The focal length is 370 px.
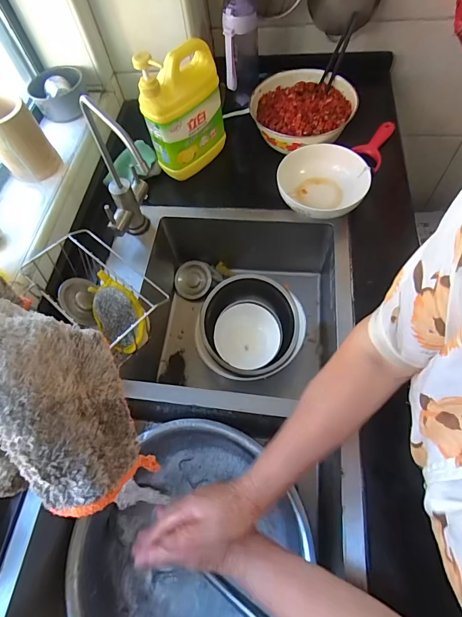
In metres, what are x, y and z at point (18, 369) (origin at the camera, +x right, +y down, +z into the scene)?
(-0.125, 0.032, 0.219)

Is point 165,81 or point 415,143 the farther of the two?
point 415,143

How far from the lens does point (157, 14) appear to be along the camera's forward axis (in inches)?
24.81

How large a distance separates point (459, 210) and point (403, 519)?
0.39 m

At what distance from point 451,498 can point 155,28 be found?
853 millimetres

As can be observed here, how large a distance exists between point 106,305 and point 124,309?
0.131ft

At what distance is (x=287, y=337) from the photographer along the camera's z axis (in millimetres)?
691

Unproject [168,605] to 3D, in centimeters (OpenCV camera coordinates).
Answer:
(-9.7, 43.3, 62.5)

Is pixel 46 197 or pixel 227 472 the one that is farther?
pixel 227 472

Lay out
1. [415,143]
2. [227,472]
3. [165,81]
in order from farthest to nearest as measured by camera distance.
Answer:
[415,143] > [227,472] > [165,81]

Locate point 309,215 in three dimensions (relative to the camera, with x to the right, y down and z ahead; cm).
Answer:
(13.3, -16.8, 61.0)

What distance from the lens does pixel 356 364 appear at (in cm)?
41.7

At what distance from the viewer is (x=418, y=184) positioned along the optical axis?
1067 mm

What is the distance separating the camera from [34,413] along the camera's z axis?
0.709 feet

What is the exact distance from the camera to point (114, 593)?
0.63m

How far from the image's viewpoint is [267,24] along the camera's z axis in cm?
73.7

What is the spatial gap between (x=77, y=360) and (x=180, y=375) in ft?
1.57

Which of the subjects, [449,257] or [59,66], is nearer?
[449,257]

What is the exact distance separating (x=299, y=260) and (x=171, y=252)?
0.27m

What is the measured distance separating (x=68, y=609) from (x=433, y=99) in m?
1.22

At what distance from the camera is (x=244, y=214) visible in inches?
25.99

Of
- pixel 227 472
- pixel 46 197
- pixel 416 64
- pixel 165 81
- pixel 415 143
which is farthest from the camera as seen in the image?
pixel 415 143

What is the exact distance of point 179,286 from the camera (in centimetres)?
77.4
